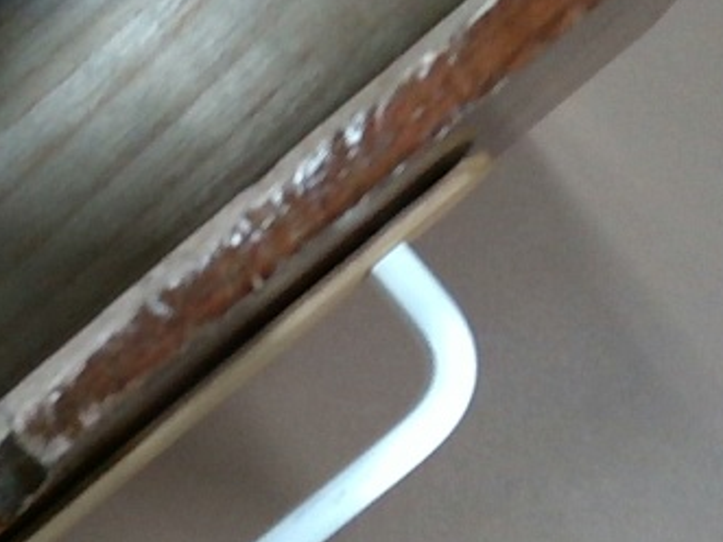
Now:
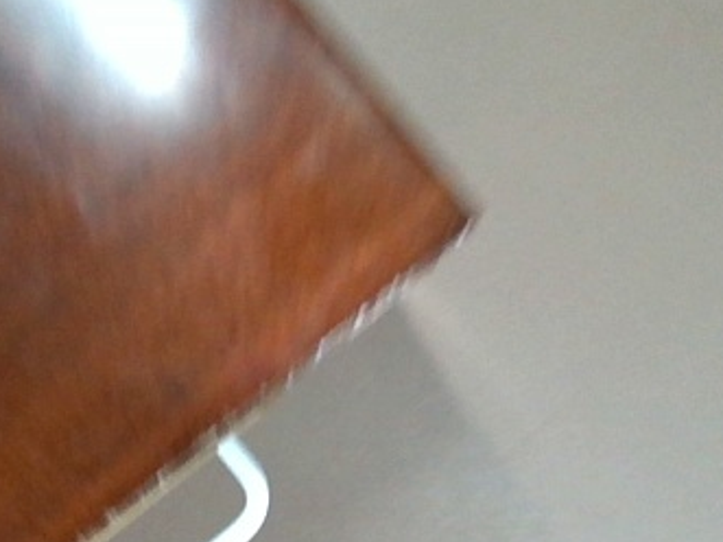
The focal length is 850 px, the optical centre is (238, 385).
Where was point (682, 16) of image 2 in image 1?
out of view
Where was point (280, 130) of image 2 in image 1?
out of view
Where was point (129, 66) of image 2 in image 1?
out of view
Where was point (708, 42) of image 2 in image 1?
out of view
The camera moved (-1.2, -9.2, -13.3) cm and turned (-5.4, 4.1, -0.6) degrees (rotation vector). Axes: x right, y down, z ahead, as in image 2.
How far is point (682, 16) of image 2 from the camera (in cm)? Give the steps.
In image 1: out of view, so can't triangulate
Estimated depth ≈ 40.9 cm
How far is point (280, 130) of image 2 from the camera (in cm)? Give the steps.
In image 1: out of view, so can't triangulate
Estimated depth ≈ 21.2 cm
